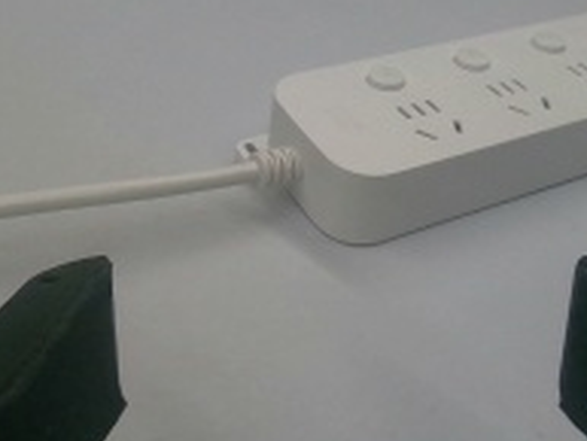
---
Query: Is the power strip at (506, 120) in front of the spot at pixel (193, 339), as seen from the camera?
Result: No
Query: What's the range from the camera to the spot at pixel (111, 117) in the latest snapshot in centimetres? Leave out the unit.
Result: 27.7
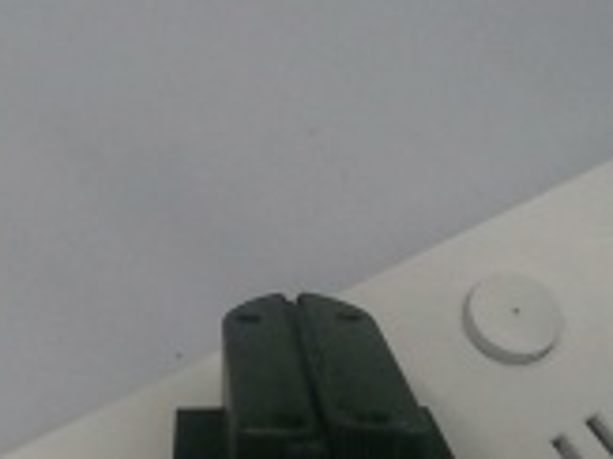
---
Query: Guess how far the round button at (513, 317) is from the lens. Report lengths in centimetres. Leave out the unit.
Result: 12.8
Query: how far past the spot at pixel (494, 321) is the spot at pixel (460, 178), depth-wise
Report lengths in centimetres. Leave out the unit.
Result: 5.8
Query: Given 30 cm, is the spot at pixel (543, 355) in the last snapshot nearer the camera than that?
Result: Yes
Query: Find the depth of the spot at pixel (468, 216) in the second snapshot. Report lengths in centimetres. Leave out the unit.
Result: 17.9
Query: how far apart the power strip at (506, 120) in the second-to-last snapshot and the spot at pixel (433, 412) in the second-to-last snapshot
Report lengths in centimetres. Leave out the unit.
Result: 11.2
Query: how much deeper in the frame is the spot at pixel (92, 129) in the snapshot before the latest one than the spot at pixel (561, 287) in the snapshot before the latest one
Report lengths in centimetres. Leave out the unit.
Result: 4.5
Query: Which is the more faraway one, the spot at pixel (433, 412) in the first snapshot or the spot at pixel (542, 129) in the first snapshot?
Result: spot at pixel (542, 129) in the first snapshot
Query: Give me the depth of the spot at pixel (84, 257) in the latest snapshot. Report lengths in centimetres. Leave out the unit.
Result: 16.1
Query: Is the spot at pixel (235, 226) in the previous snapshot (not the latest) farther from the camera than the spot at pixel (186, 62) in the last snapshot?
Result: Yes
